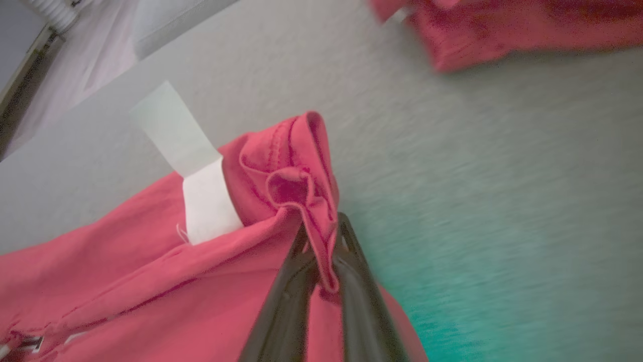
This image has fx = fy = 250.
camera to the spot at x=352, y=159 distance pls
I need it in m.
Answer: Depth: 0.135 meters.
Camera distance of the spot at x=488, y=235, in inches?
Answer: It's roughly 4.1 inches from the lens.
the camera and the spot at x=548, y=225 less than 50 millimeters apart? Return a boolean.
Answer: false
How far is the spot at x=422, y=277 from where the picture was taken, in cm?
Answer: Approximately 10.7 centimeters.
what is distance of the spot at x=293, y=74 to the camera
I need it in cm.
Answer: About 17.5 centimeters.
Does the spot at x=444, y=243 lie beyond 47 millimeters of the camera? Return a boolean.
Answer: true
